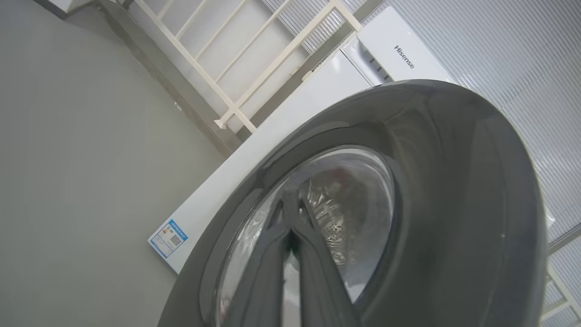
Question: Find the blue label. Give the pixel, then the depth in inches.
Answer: [168, 237], 23.6 in

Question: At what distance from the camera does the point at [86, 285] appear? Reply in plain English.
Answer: It's about 18.2 in away.

